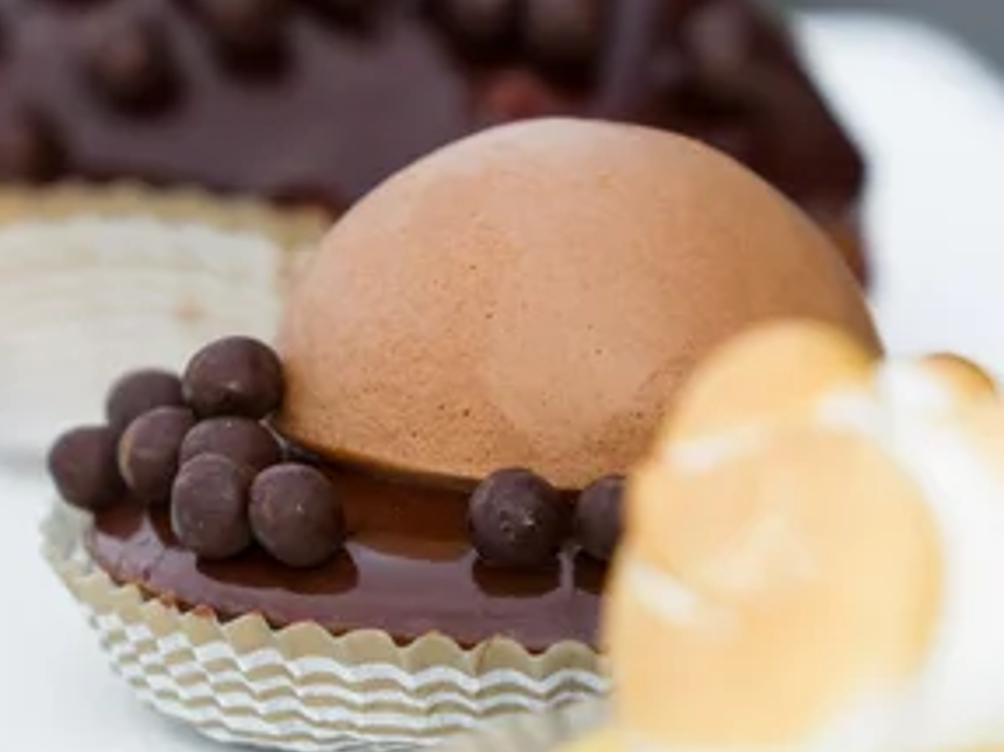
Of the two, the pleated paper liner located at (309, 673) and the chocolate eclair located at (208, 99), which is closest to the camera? The pleated paper liner.
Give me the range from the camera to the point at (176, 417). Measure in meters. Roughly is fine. 0.41 m.
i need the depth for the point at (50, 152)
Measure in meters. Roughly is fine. 0.50 m.
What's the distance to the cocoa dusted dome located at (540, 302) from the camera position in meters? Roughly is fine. 0.41 m.
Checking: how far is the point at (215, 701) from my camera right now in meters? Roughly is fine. 0.41 m.
